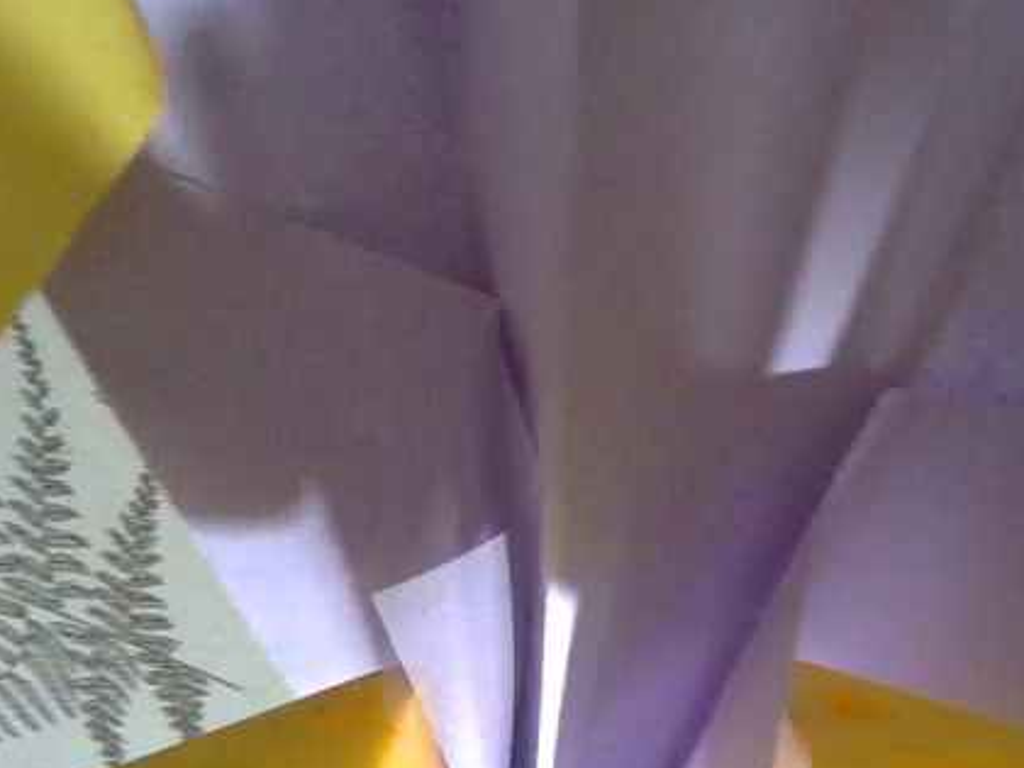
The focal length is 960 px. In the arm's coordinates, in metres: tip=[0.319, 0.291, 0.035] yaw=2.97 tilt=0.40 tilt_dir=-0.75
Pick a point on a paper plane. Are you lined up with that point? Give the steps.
Paper plane: pixel (652, 252)
Where the gripper would land: (651, 616)
Error right in the image ≈ 0.001 m
Error up in the image ≈ 0.043 m
Image right, in the arm's axes = (cos(yaw), sin(yaw)) = (cos(2.97), sin(2.97)) = (-0.985, 0.171)
Image up, in the arm's axes = (-sin(yaw), cos(yaw)) = (-0.171, -0.985)
Move = error right × image right + error up × image up = 0.001 × (-0.985, 0.171) + 0.043 × (-0.171, -0.985) = (-0.008, -0.042) m
New position = tip + move = (0.319, 0.291) + (-0.008, -0.042) = (0.311, 0.249) m
Length of the move = √((-0.008)² + (-0.042)²) = 0.043 m
Lined up (within 0.02 m)? 0.043 ≥ 0.02, so no
